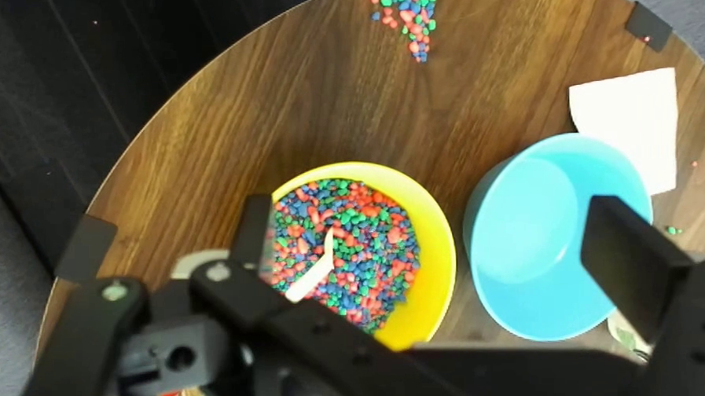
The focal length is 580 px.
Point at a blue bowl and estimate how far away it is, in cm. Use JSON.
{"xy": [536, 239], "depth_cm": 53.4}
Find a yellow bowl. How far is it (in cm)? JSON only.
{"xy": [431, 277], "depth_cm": 45.6}
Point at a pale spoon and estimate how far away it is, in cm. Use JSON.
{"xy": [313, 275], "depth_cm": 41.4}
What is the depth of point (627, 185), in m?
0.488
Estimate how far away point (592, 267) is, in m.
0.156
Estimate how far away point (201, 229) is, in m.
0.449
